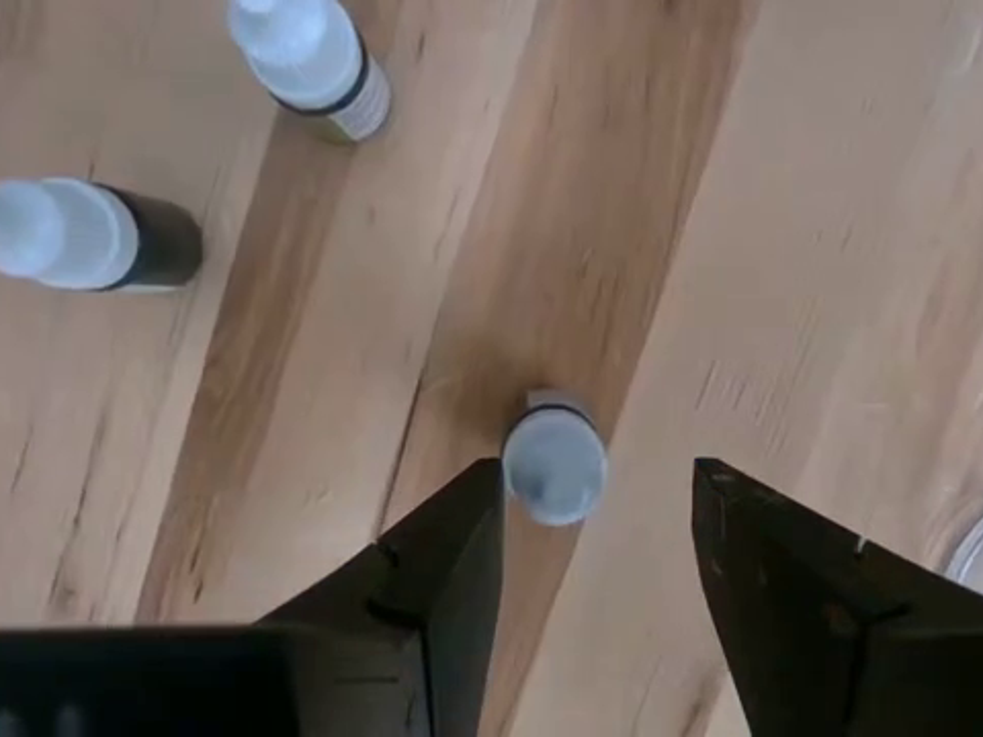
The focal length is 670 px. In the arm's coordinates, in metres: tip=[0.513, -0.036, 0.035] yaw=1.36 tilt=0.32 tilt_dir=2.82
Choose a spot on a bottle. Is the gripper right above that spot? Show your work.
Bottle: pixel (72, 234)
Where the gripper would land: (606, 482)
Offset right in the picture ≈ -0.083 m
Offset up in the picture ≈ 0.039 m
Picture right, in the arm's axes = (cos(yaw), sin(yaw)) = (cos(1.36), sin(1.36)) = (0.209, 0.978)
Picture up, in the arm's axes = (-sin(yaw), cos(yaw)) = (-0.978, 0.209)
Move = offset right × picture right + offset up × picture up = -0.083 × (0.209, 0.978) + 0.039 × (-0.978, 0.209) = (-0.055, -0.073) m
Target = tip + move = (0.513, -0.036) + (-0.055, -0.073) = (0.458, -0.109) m
Length of the move = √((-0.055)² + (-0.073)²) = 0.091 m
Lined up (within 0.02 m)? 0.091 ≥ 0.02, so no
